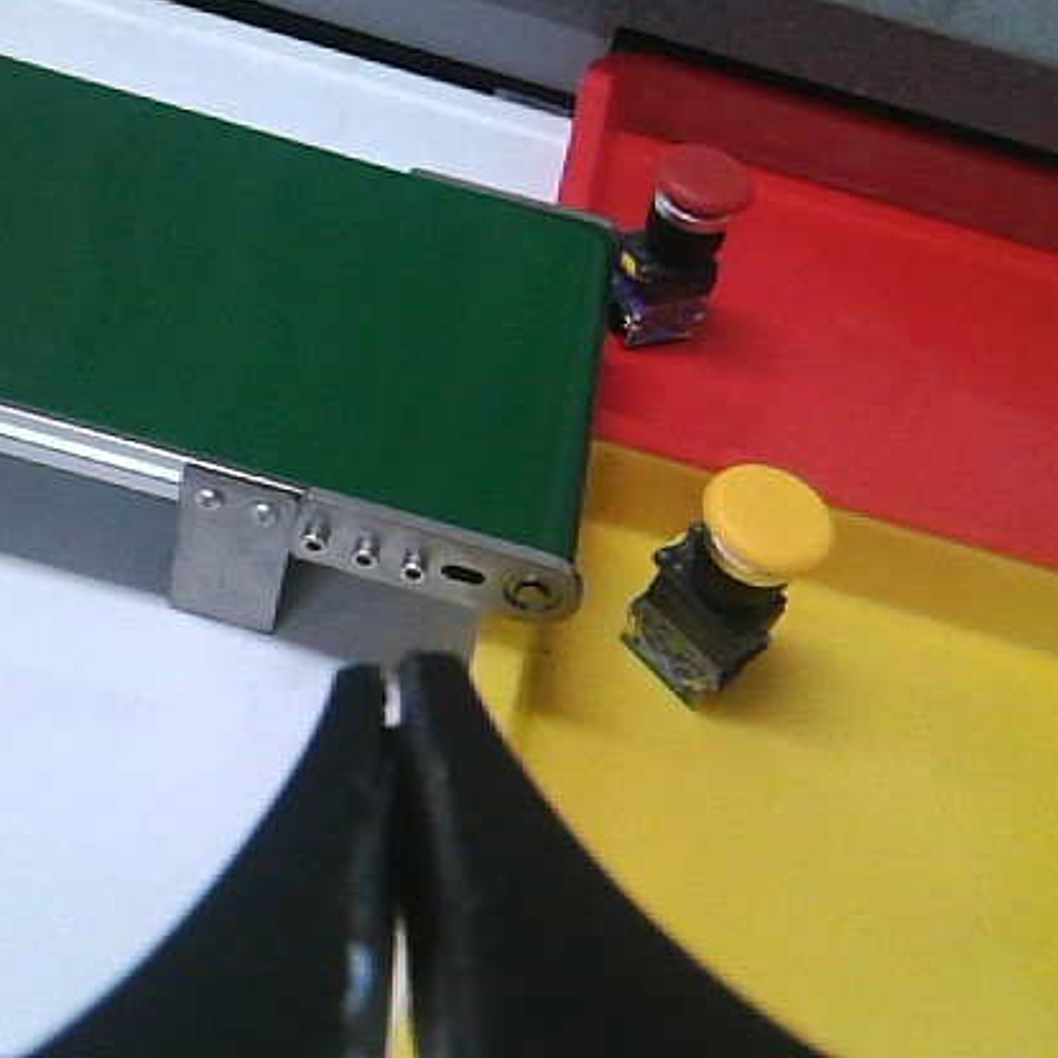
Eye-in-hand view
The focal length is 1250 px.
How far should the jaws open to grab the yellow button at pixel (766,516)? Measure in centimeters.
3.6 cm
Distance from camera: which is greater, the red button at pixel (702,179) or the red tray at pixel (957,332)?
The red tray
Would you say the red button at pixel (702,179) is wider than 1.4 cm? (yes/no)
Yes
